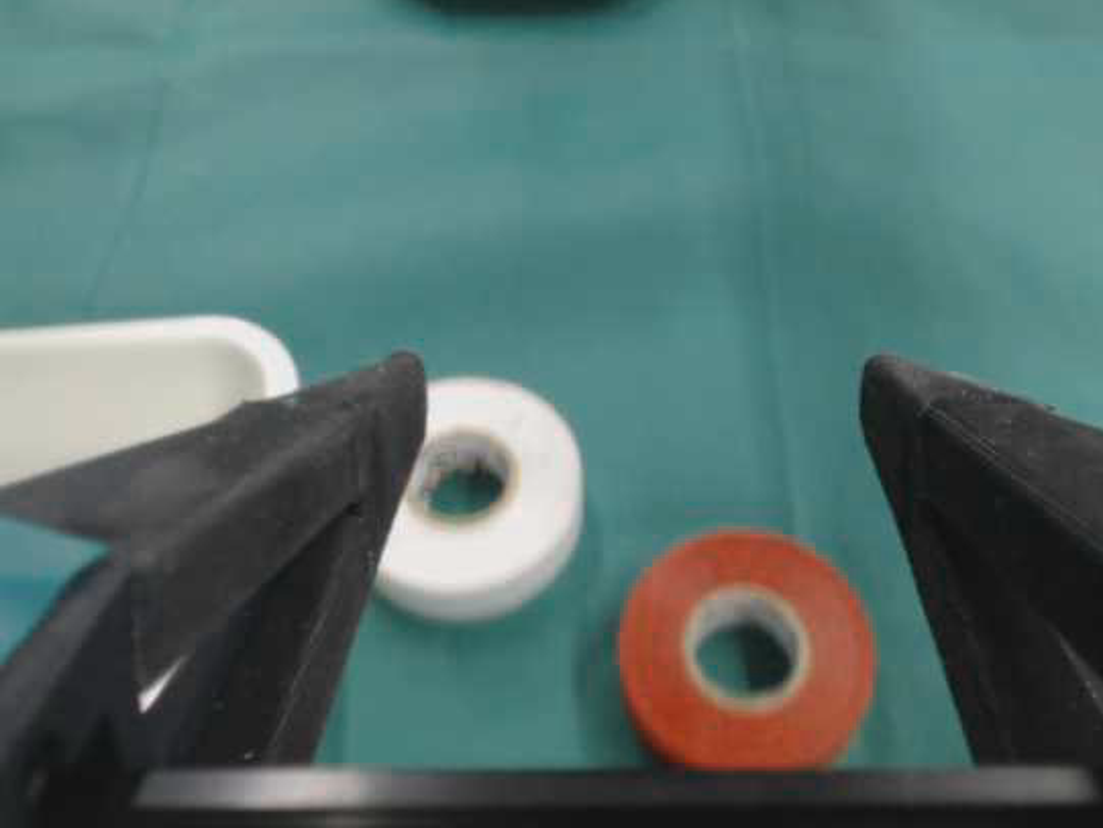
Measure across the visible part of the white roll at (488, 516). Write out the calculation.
Actual span ~ 7.9 cm
Endpoints: (461, 618), (523, 390)
Span in the image = sqrt((523 - 461)**2 + (618 - 390)**2) = 236 px
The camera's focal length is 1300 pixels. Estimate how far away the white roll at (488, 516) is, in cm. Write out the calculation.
Depth = focal length * actual span / span in the image = 1300 * 7.9 / 236 = 43.5 cm
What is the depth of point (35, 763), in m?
0.087
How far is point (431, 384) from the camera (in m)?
0.462
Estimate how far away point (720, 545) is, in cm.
40.0
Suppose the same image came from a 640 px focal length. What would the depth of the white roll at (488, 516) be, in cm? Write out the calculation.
Depth = focal length * actual span / span in the image = 640 * 7.9 / 236 = 21.4 cm
